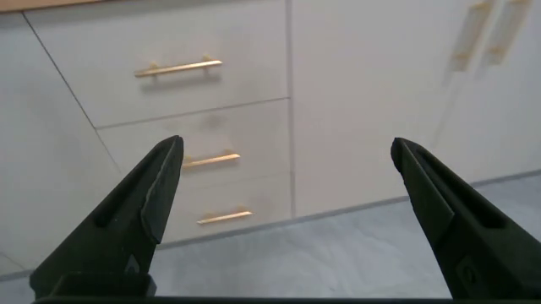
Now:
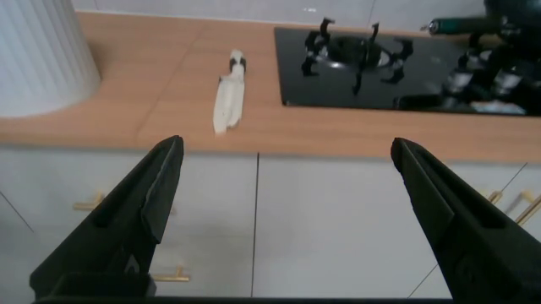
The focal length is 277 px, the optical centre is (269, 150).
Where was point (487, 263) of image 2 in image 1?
on the gripper
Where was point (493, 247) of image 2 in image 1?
on the gripper
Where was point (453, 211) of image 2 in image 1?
on the gripper
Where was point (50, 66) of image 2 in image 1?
out of view
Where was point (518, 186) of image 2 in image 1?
[492, 18]
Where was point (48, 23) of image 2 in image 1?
out of view
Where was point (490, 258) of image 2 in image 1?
on the gripper
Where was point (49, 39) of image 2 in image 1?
out of view
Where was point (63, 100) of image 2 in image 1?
out of view
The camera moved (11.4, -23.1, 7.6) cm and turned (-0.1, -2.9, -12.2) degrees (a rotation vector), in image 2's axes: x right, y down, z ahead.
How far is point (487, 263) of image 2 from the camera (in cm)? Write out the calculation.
In image 1: it moves with the camera, so can't triangulate
Depth ≈ 7.1 cm
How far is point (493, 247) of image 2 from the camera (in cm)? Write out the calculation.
In image 1: it moves with the camera, so can't triangulate
Depth ≈ 7.0 cm
